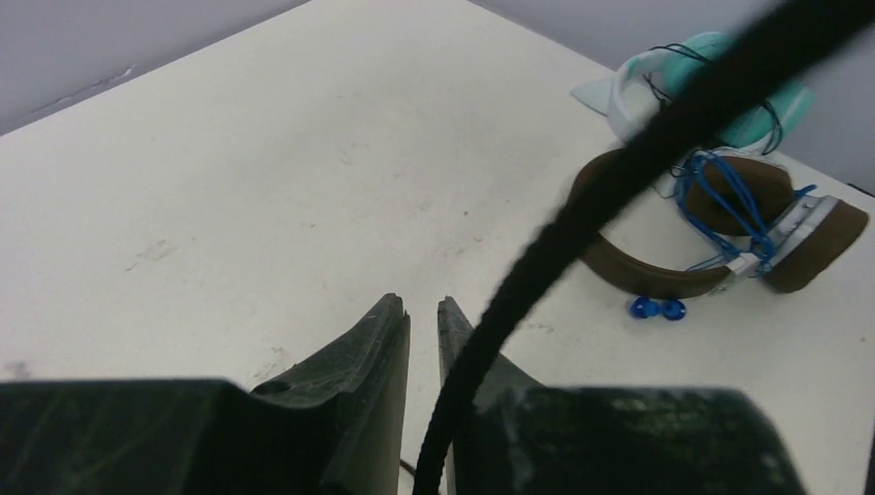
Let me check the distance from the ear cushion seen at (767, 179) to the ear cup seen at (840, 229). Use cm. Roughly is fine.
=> Straight line: 6 centimetres.
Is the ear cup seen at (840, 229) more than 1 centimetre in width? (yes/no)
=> yes
